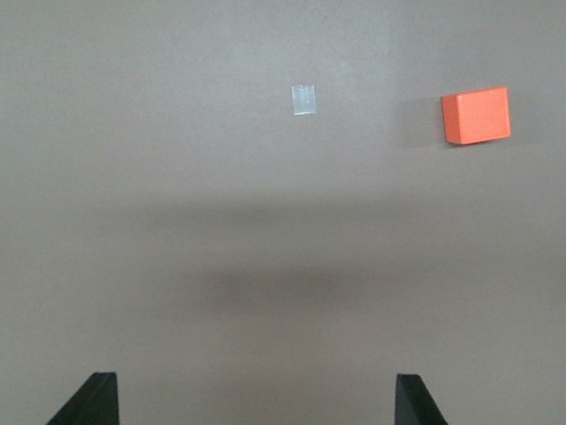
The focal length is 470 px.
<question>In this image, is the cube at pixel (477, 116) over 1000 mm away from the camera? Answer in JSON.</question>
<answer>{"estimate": false}</answer>
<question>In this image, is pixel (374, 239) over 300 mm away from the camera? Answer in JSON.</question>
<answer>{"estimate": true}</answer>
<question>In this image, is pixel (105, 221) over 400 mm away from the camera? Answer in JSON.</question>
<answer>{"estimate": true}</answer>
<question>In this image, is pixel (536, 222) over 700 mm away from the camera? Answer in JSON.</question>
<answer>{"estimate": false}</answer>
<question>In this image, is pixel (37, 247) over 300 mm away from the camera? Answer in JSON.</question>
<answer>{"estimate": true}</answer>
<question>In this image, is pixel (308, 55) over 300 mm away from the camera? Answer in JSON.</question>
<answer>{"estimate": true}</answer>
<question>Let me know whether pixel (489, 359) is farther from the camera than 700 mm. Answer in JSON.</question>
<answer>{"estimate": false}</answer>
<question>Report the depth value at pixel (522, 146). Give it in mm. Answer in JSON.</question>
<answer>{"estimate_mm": 506}</answer>
